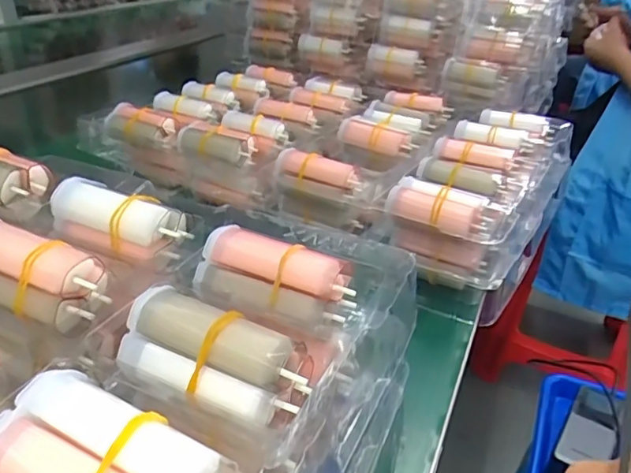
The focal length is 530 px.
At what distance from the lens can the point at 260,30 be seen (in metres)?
0.66

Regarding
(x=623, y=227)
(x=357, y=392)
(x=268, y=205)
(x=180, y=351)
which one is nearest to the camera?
(x=180, y=351)

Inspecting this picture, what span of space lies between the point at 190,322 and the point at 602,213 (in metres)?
1.05

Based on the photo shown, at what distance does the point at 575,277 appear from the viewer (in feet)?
3.67

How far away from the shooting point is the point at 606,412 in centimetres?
61.5

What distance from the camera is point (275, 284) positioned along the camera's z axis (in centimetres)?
22.2

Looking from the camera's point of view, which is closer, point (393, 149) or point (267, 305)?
point (267, 305)

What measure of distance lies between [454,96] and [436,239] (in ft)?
1.02

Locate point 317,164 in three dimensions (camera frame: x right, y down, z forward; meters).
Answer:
(0.001, -0.053, 0.392)

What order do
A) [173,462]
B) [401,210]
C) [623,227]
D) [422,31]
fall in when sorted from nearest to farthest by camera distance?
[173,462], [401,210], [422,31], [623,227]

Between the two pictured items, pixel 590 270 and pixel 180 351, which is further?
pixel 590 270

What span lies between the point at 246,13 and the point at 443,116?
0.29 m

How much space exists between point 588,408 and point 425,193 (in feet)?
1.38

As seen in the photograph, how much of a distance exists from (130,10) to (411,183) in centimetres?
127.6

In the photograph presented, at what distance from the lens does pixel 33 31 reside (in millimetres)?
1221

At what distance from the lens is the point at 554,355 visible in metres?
1.20

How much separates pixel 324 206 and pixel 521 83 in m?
0.38

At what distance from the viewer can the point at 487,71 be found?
603 millimetres

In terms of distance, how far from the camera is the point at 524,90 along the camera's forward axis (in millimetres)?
671

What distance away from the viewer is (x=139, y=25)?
145.9 cm

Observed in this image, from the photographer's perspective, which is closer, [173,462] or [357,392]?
[173,462]

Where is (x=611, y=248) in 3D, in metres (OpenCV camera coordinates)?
(0.578, 0.024, 1.035)

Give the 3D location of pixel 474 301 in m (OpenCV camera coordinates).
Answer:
(0.111, 0.045, 0.369)
